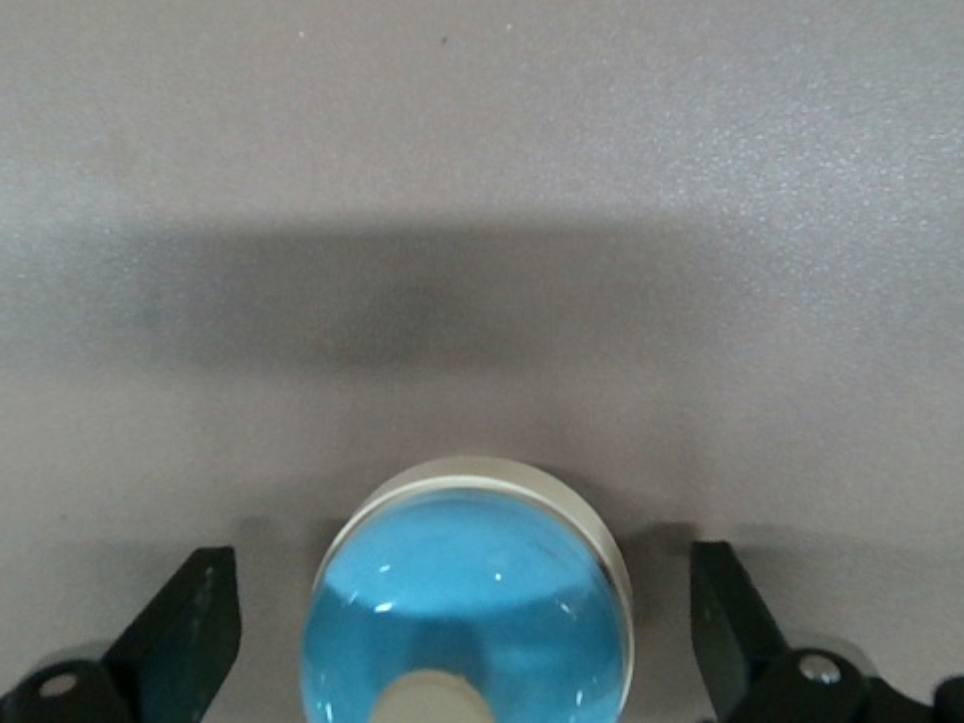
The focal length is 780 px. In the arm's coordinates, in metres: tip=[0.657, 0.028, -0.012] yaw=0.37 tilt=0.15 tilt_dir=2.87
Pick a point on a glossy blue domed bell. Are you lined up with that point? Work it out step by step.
Glossy blue domed bell: at (468, 619)
Going straight down, the gripper lands at: (463, 559)
Error right in the picture: about 0.009 m
Error up in the picture: about 0.006 m, after correcting for the viewing angle (in raw pixels, the point is below the landing spot)
Picture right, in the arm's axes = (cos(yaw), sin(yaw)) = (cos(0.37), sin(0.37)) = (0.932, 0.362)
Picture up, in the arm's axes = (-sin(yaw), cos(yaw)) = (-0.362, 0.932)
Move = error right * picture right + error up * picture up = 0.009 * (0.932, 0.362) + 0.006 * (-0.362, 0.932) = (0.006, 0.009) m
New position = tip + move = (0.657, 0.028) + (0.006, 0.009) = (0.663, 0.037) m
Length of the move = sqrt(0.006^2 + 0.009^2) = 0.011 m
Lined up (within 0.02 m)? 0.011 < 0.02, so yes
